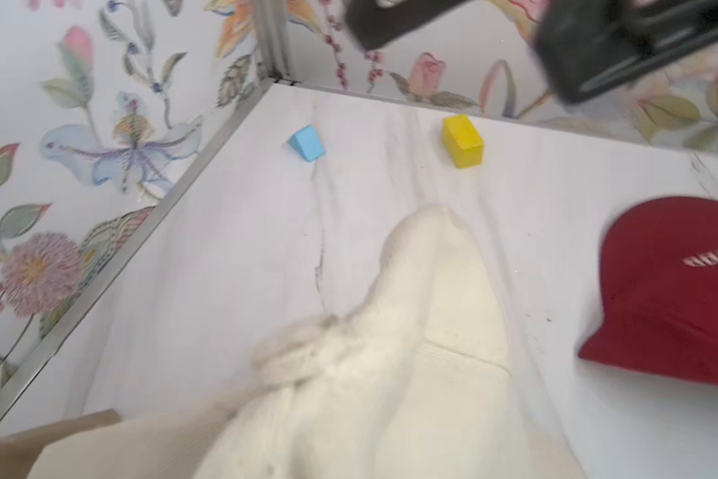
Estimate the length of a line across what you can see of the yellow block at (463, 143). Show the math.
Real size ≈ 6.8 cm
Edges: (449, 116), (476, 165)
Size in pixels = sqrt((476 - 449)^2 + (165 - 116)^2) = 56 px
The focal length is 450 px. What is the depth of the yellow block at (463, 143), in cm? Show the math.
Distance = focal length * real size / size in pixels = 450 * 6.8 / 56 = 54.6 cm
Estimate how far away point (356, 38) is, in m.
0.158
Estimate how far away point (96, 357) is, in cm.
45.1
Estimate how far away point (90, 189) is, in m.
0.527
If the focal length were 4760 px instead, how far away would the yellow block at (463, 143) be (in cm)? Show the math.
Distance = focal length * real size / size in pixels = 4760 * 6.8 / 56 = 578.0 cm
